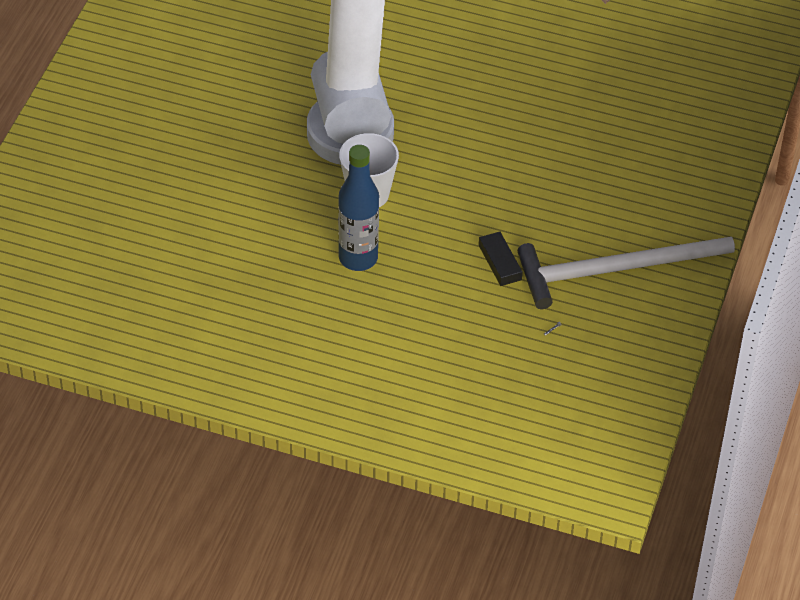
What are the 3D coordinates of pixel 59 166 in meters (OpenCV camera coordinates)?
(-0.531, -0.208, 4.052)

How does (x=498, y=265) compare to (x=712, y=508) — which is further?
(x=498, y=265)

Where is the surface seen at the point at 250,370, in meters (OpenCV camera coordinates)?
(-0.219, 0.103, 3.799)

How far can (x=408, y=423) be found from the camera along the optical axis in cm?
374.3

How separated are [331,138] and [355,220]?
0.257m

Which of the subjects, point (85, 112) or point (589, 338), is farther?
point (85, 112)

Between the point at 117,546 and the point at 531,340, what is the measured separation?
1.095 meters

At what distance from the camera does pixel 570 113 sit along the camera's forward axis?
4147mm

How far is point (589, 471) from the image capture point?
12.120 feet

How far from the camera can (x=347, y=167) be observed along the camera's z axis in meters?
3.999

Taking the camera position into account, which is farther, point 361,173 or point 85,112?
point 85,112

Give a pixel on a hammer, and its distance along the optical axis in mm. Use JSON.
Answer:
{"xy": [610, 264], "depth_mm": 3915}

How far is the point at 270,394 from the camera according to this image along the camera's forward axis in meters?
3.772

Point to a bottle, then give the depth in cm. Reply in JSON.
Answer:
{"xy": [358, 213], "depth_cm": 382.6}

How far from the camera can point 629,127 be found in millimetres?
4129

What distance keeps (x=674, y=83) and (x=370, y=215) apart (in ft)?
2.113

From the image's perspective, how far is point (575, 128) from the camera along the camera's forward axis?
412.6 centimetres

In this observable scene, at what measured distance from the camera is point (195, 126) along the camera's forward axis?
13.492 feet

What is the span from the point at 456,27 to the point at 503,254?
0.515 metres
